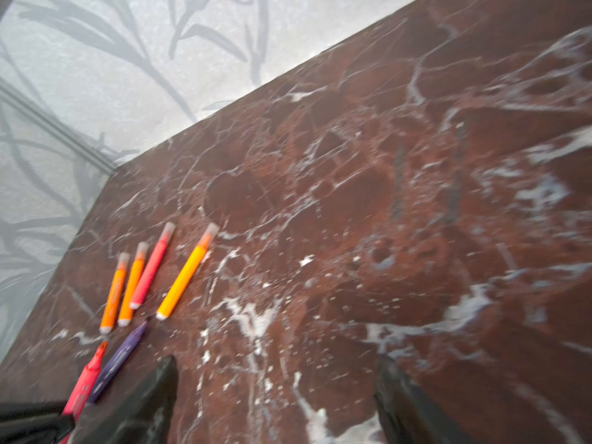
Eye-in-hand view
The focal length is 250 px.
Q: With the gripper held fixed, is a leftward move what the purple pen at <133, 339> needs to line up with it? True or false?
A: false
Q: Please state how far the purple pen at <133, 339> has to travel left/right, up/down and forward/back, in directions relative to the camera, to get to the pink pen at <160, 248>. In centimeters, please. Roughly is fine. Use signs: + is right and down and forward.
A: [0, -10, 7]
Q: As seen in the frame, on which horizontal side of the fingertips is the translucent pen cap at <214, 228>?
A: left
